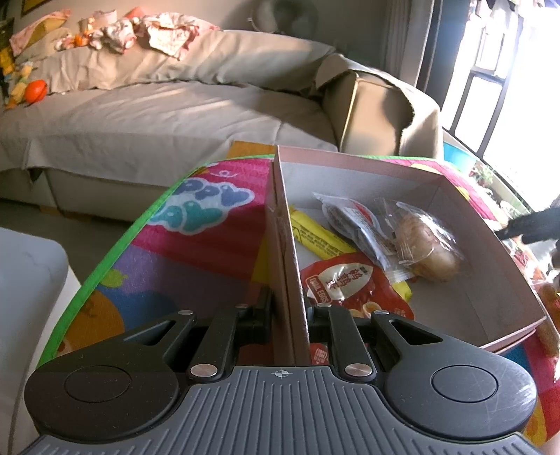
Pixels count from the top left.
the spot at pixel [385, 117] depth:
58.2 centimeters
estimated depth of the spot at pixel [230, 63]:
97.6 centimeters
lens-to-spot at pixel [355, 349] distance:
6.8 centimeters
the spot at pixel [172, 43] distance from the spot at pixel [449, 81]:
130.9 centimeters
